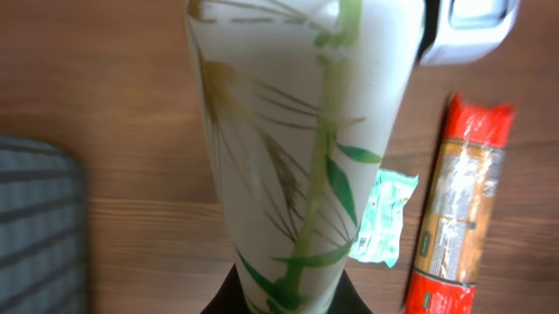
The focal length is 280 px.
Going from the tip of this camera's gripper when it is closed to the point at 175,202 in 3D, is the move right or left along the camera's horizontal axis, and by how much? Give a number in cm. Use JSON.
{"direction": "left", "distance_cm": 14.4}

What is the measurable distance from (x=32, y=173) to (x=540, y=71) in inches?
26.34

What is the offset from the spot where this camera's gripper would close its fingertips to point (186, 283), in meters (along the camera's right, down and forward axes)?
(-0.131, 0.141, 0.296)

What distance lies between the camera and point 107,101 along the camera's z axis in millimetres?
386

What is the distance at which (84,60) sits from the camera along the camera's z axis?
1.262ft

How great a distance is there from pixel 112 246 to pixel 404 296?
419 millimetres

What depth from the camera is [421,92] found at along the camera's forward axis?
1.337 ft

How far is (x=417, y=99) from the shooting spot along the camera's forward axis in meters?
0.407

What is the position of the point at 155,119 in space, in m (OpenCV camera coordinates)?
(-0.173, -0.052, 0.389)

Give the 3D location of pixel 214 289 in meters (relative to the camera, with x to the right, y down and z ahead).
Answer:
(-0.093, 0.183, 0.394)

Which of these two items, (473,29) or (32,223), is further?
(473,29)

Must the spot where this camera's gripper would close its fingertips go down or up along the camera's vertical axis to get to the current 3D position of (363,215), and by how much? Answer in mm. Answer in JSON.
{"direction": "down", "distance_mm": 41}

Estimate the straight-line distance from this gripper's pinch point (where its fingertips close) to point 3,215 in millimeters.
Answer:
289

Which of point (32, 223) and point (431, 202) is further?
point (431, 202)

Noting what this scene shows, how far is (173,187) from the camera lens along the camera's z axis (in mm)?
391

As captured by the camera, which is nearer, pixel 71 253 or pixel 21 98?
pixel 71 253

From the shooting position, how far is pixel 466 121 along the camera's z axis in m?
0.375

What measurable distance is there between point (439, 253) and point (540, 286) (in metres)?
0.190

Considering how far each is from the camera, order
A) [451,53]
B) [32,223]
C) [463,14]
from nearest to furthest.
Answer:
1. [32,223]
2. [463,14]
3. [451,53]

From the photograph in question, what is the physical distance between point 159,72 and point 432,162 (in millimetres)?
407

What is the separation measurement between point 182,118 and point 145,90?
6.3 cm

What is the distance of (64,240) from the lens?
1.093ft

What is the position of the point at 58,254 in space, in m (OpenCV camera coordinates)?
(-0.256, 0.111, 0.322)

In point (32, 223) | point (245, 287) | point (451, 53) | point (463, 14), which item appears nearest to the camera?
point (245, 287)

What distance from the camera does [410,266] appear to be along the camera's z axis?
407 millimetres

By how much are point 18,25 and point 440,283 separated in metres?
0.662

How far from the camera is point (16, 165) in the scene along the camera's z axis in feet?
0.897
